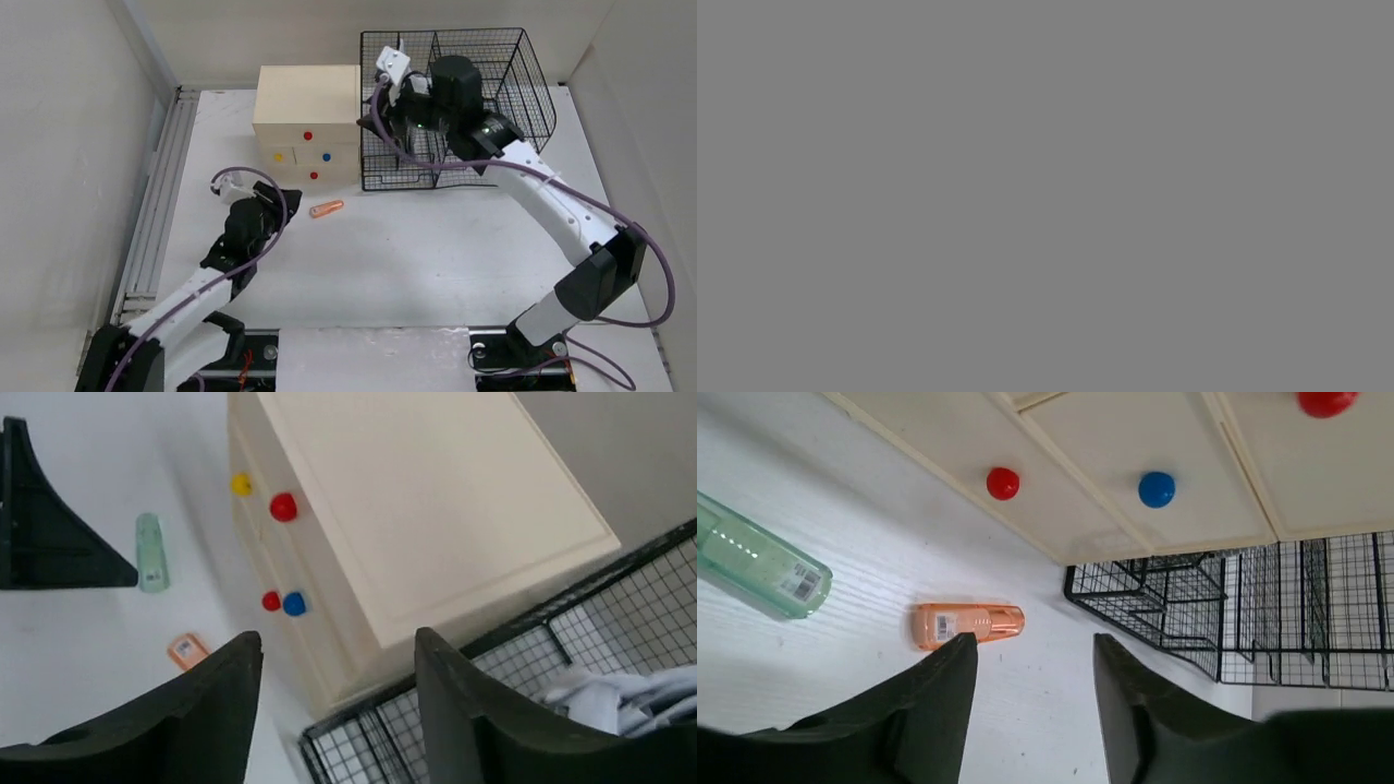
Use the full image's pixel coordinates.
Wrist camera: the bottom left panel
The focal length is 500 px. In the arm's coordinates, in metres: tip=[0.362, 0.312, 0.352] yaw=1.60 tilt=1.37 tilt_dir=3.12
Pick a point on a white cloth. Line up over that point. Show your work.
White cloth: pixel (654, 692)
Where the gripper would land: (269, 771)
Error right in the image ≈ 0.177 m
Error up in the image ≈ 0.011 m
Image right, in the arm's axes = (cos(yaw), sin(yaw)) = (cos(1.60), sin(1.60)) = (-0.029, 1.000)
Image up, in the arm's axes = (-sin(yaw), cos(yaw)) = (-1.000, -0.029)
Move = error right × image right + error up × image up = 0.177 × (-0.029, 1.000) + 0.011 × (-1.000, -0.029) = (-0.016, 0.177) m
Goal = tip + move = (0.362, 0.312) + (-0.016, 0.177) = (0.346, 0.489) m
Length of the move = √((-0.016)² + 0.177²) = 0.178 m
Already lined up (within 0.02 m)? 0.178 ≥ 0.02, so no
